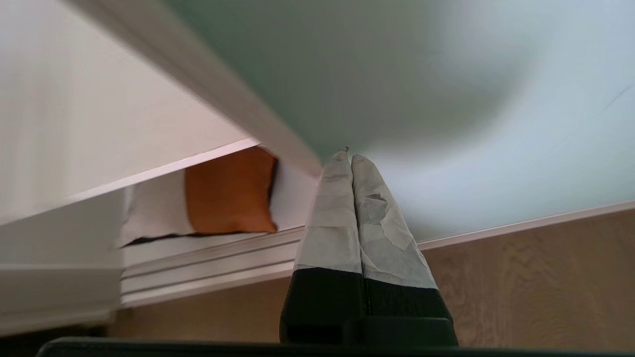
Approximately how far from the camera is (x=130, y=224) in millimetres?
751

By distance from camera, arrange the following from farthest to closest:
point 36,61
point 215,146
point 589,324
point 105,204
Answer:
point 105,204, point 589,324, point 36,61, point 215,146

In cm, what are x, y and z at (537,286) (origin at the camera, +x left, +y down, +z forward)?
(-45.3, 22.1, 65.5)

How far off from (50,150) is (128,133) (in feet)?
0.390

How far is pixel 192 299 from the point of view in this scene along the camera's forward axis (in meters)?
0.873

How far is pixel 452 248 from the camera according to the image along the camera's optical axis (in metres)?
0.718

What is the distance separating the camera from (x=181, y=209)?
71.6 cm

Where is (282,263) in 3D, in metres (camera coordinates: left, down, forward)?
(0.086, 0.197, 0.754)

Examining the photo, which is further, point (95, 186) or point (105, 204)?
point (105, 204)

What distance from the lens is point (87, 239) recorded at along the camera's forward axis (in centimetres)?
79.3

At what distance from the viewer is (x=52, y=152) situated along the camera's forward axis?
374 mm

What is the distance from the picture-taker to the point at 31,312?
2.177 feet

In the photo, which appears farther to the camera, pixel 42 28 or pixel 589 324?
pixel 589 324

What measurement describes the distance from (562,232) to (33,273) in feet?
3.718

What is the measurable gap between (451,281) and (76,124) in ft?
2.375

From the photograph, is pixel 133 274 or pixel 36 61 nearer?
pixel 36 61

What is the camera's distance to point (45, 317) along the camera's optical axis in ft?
2.235

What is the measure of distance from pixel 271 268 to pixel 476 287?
0.458 m

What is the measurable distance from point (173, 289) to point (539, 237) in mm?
871

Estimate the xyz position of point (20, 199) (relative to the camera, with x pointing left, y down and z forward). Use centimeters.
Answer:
(35.1, 2.3, 37.4)

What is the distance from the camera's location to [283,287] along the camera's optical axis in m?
0.809

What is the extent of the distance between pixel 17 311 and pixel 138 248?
268mm

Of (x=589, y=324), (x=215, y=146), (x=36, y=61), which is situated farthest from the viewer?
(x=589, y=324)
